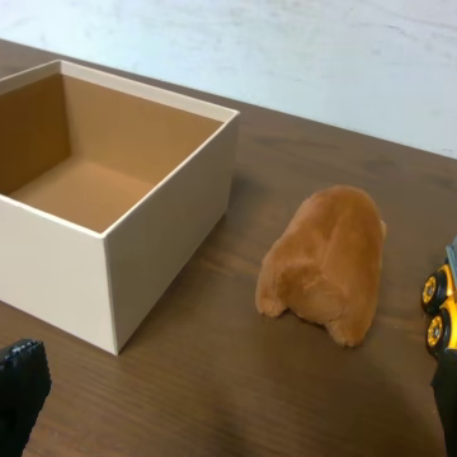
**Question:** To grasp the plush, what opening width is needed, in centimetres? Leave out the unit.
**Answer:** 7.2

